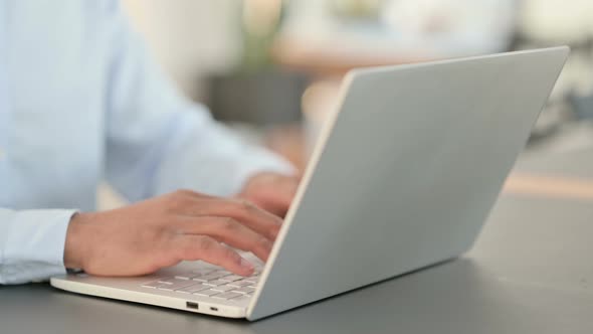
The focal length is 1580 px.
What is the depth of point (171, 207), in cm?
133.5
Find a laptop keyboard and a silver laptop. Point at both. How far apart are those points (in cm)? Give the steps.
Laptop keyboard: pixel (210, 284), depth ~ 125.3 cm
Silver laptop: pixel (377, 188), depth ~ 120.4 cm
Gap in the image plane ~ 15.1 cm
Depth gap = 125.3 - 120.4 = 4.9 cm
Distance = sqrt(gap in the image plane**2 + depth gap**2) = sqrt(15.1**2 + 4.9**2) = 15.9 cm
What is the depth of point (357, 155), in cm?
114.2
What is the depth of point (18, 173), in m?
1.72
